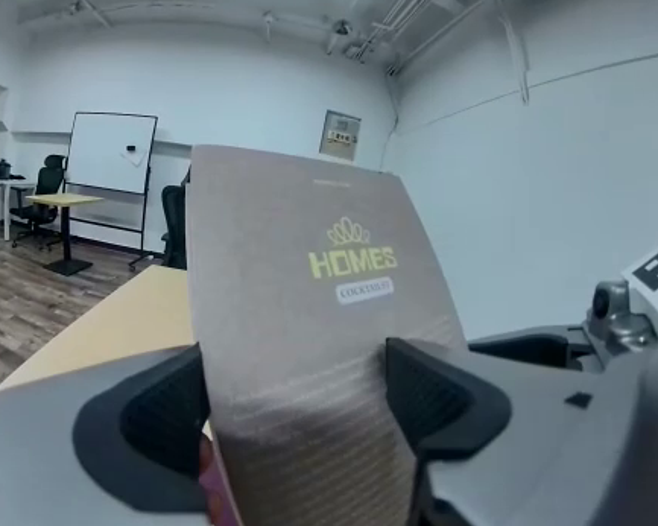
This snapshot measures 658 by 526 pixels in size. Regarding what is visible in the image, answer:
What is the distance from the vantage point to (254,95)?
208.7cm

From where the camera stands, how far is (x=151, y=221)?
2.200 metres

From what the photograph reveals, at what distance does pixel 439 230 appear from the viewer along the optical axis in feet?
6.295

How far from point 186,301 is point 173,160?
2473 millimetres

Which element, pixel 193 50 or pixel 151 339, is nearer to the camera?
pixel 151 339

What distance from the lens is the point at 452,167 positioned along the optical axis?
1.780 meters

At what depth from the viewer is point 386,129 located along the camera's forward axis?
262.2cm

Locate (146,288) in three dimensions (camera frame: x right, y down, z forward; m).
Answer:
(-0.484, 0.082, 0.506)

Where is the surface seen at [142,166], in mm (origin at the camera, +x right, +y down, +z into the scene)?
(-2014, -1006, 1844)

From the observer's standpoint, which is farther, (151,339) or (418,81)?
(418,81)

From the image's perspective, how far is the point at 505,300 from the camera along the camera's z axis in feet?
4.338

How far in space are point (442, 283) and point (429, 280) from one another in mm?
12

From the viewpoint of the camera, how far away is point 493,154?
139.6 centimetres

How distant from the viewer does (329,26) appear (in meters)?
1.695

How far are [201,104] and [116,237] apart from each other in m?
1.964

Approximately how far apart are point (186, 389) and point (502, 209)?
1828mm
